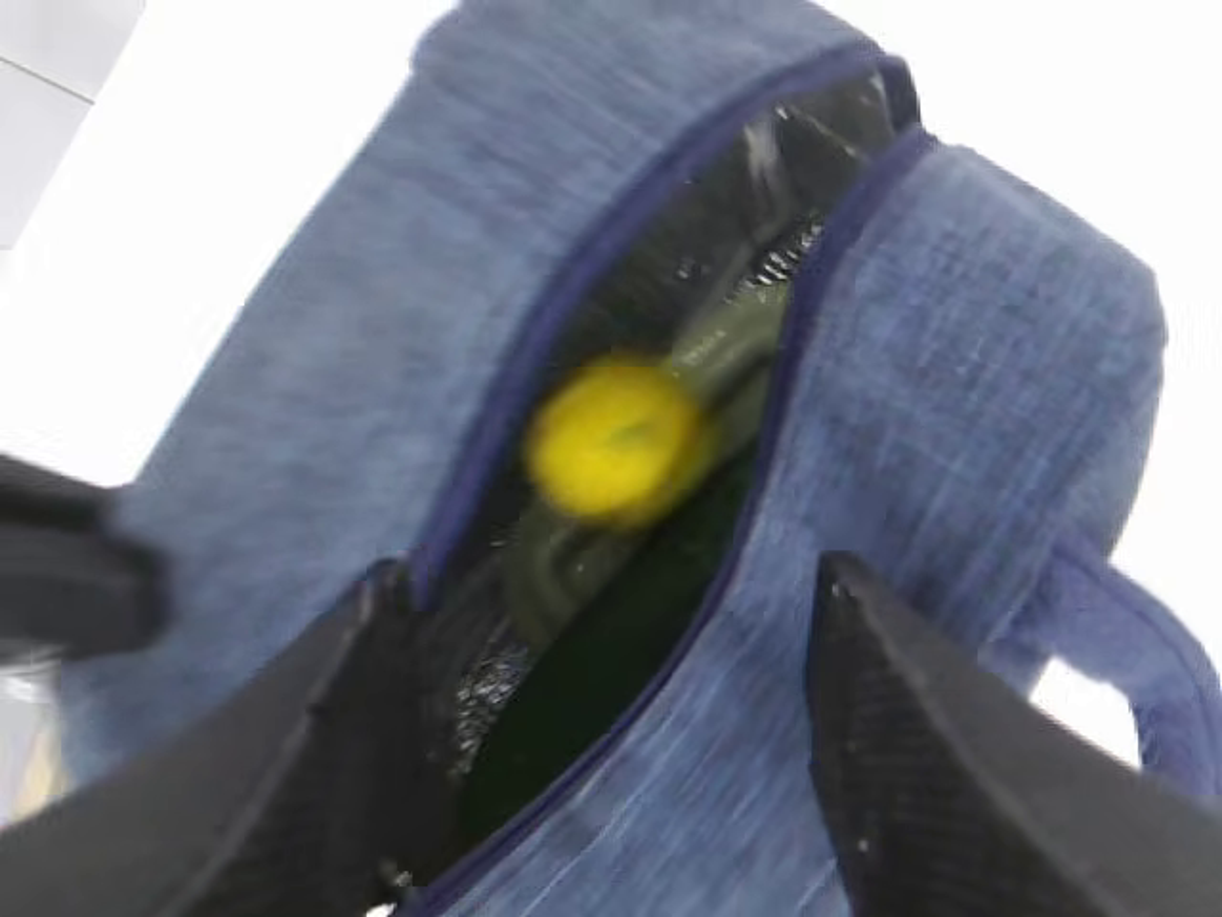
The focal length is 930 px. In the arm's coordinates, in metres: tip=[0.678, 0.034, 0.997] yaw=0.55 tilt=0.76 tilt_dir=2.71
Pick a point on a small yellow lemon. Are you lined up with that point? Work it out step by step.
Small yellow lemon: at (611, 438)
Going straight down, the gripper lands at: (894, 604)
Gap right in the picture ~ -0.011 m
Gap up in the picture ~ 0.029 m
Picture right, in the arm's axes = (cos(yaw), sin(yaw)) = (cos(0.55), sin(0.55)) = (0.853, 0.523)
Picture up, in the arm's axes = (-sin(yaw), cos(yaw)) = (-0.523, 0.853)
Move = gap right * picture right + gap up * picture up = -0.011 * (0.853, 0.523) + 0.029 * (-0.523, 0.853) = (-0.025, 0.019) m
Target = tip + move = (0.678, 0.034) + (-0.025, 0.019) = (0.653, 0.053) m
Distance to move = sqrt((-0.025)**2 + 0.019**2) = 0.031 m
Lined up (within 0.02 m)? 0.031 >= 0.02, so no
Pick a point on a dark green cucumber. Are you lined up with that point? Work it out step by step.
Dark green cucumber: at (734, 344)
Going straight down, the gripper lands at: (894, 604)
Gap right in the picture ~ 0.007 m (measured in the arm's xy plane; from this camera angle, the point appears left of the landing spot)
Gap up in the picture ~ 0.045 m
Picture right, in the arm's axes = (cos(yaw), sin(yaw)) = (cos(0.55), sin(0.55)) = (0.853, 0.523)
Picture up, in the arm's axes = (-sin(yaw), cos(yaw)) = (-0.523, 0.853)
Move = gap right * picture right + gap up * picture up = 0.007 * (0.853, 0.523) + 0.045 * (-0.523, 0.853) = (-0.018, 0.042) m
Target = tip + move = (0.678, 0.034) + (-0.018, 0.042) = (0.660, 0.076) m
Distance to move = sqrt((-0.018)**2 + 0.042**2) = 0.046 m
Lined up (within 0.02 m)? 0.046 >= 0.02, so no
